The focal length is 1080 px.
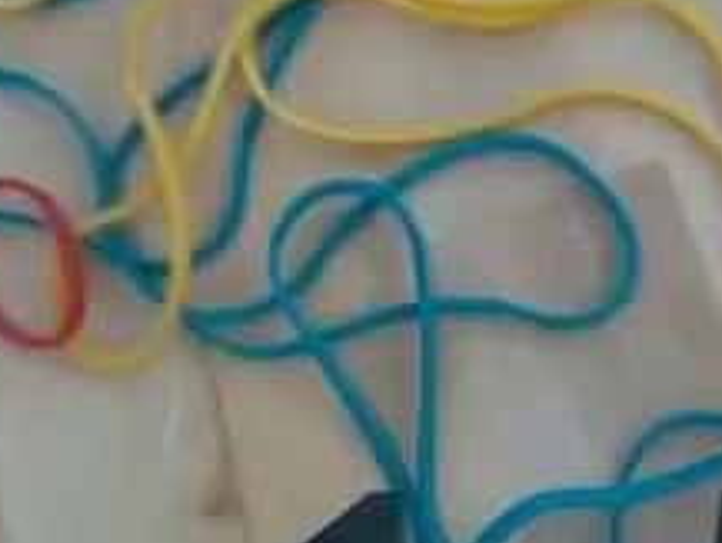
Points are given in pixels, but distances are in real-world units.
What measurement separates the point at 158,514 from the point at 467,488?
5.6 cm

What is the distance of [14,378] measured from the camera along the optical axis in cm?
20.8

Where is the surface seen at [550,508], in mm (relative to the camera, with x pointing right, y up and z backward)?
(31, -39, -174)

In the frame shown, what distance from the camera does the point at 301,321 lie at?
0.19m

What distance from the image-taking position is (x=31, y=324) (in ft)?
0.69

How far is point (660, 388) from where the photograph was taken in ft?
0.57

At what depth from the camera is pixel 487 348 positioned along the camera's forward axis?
7.26 inches

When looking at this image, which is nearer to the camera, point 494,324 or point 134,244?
point 494,324

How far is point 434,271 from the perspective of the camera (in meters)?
0.19

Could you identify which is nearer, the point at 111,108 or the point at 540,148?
the point at 540,148

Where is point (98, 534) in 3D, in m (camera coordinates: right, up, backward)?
(-0.046, -0.047, -0.196)

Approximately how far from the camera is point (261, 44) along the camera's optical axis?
211mm

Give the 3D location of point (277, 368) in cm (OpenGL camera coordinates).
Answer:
(-1.4, -1.7, -19.4)

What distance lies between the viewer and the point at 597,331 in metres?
0.18

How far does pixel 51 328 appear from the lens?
0.21 metres

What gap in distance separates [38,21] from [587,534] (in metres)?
0.15

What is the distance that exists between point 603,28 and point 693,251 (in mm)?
44

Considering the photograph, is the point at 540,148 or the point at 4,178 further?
the point at 4,178

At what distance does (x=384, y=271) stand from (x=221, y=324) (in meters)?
0.03

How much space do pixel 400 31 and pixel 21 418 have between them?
99 mm

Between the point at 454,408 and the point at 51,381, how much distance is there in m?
0.08
